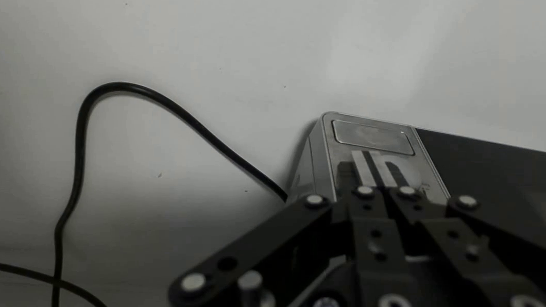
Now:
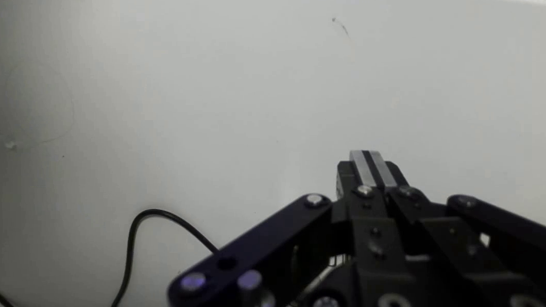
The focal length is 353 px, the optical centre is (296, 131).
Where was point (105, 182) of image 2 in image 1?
[19, 35]
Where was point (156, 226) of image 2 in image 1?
[121, 108]
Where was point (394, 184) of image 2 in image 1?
on the gripper
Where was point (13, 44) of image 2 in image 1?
out of view
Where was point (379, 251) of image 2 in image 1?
on the gripper
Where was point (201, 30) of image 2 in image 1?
out of view
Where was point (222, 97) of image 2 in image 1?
out of view
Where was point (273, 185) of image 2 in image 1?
[318, 43]
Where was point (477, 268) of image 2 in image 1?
on the gripper
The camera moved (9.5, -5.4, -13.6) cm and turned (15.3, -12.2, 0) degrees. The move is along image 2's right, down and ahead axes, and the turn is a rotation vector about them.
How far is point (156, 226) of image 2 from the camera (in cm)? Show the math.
Same point in image 1: (121, 108)
Lens distortion: small
Without the rotation = (121, 108) rotated by (-15.3, 12.2, 0) degrees = (205, 202)
Disparity in x = 205 - 156 = 49 px
Pixels from centre = 205 - 296 = -91 px
Depth = (focal length · move right - pixels from centre · move ahead) / disparity = (353 · 9.5 - (-91) · (-13.6)) / 49 = (3353.5 - 1237.6) / 49 = 2115.9 / 49 = 43.2 cm
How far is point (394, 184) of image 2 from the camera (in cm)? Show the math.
Same point in image 1: it moves with the camera, so can't triangulate
Depth by eye ≈ 13.8 cm
